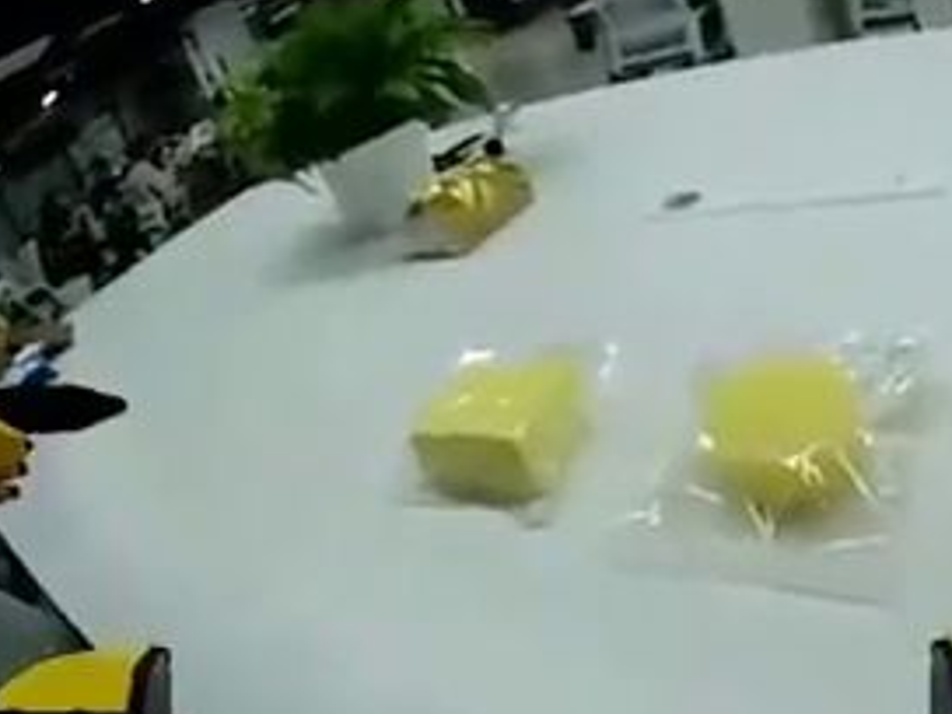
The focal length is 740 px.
Q1. Is the sign of range_to(the pale yellow block @ column 498, row 432) minus range_to(the potted plant) negative or positive? Answer in JSON.
A1. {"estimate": "negative"}

Q2. Someone named the side of the pale yellow block @ column 498, row 432 that the potted plant is on and got it wrong. Which side did they name, right or left? Answer in JSON.
A2. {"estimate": "right"}

Q3. Which of the potted plant or the pale yellow block @ column 498, row 432 survives longer if the picture is cropped upward from its bottom? Answer in JSON.
A3. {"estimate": "the potted plant"}

Q4. At a constant speed, which of the potted plant or the pale yellow block @ column 498, row 432 would the camera reach sooner if heading straight for it? Answer in JSON.
A4. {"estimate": "the pale yellow block"}

